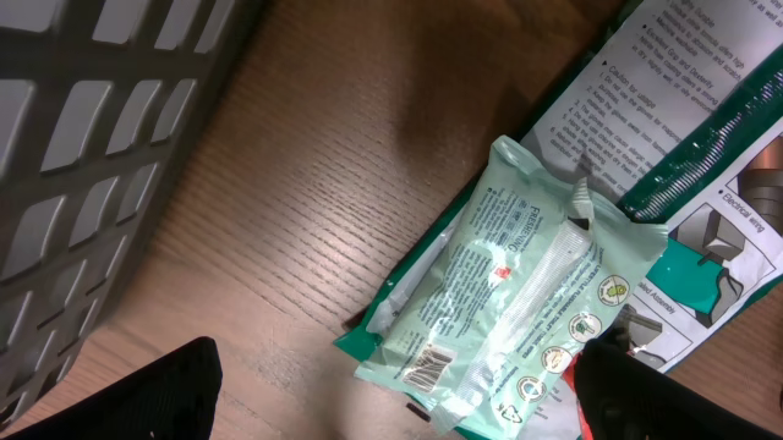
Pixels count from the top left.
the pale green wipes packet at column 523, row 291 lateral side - right
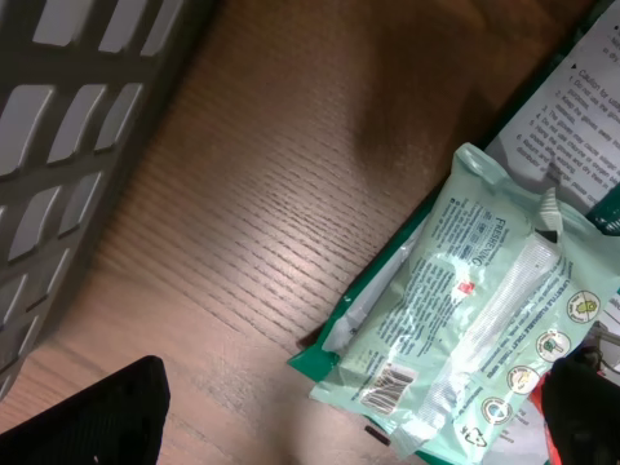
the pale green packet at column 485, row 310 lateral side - right
